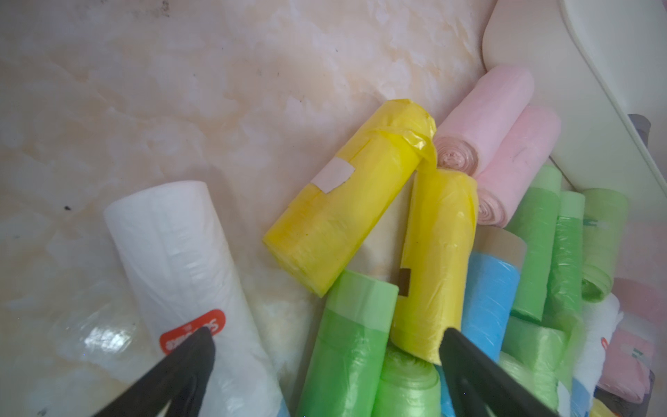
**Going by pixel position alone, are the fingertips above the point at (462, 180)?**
No.

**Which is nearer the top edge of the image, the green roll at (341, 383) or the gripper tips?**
The gripper tips are nearer the top of the image than the green roll at (341, 383).

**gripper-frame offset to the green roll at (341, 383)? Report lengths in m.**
I'd say 0.008 metres to the right, 0.049 metres down and 0.011 metres forward.

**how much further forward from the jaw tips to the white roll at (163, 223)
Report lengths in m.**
Around 0.024 metres to go.

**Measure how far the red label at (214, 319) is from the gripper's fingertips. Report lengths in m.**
The red label at (214, 319) is 0.051 metres away.

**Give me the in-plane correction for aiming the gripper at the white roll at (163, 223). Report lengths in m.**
The move is 0.070 metres to the left and 0.037 metres up.

